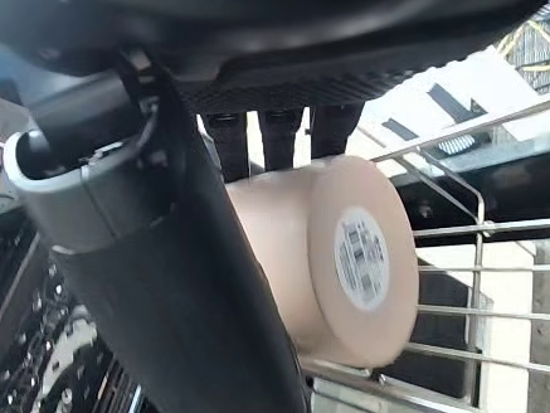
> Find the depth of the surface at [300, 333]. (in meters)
0.115
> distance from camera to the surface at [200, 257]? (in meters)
0.061
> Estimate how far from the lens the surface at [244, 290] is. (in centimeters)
7.0
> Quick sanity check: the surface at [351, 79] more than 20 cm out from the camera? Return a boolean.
false
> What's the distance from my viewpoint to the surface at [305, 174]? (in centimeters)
12.7
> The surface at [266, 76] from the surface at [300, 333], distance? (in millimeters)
80
